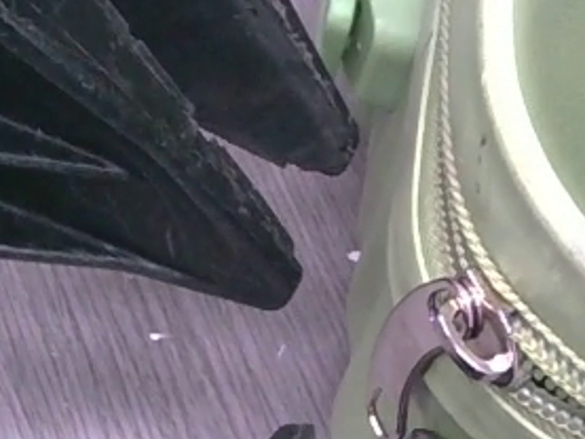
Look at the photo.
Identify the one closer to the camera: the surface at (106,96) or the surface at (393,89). The surface at (106,96).
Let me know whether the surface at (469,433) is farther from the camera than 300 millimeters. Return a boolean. False
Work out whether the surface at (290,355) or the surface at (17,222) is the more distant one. The surface at (290,355).
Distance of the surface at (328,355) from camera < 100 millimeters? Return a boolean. False
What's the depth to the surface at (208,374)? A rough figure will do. 240 millimeters.
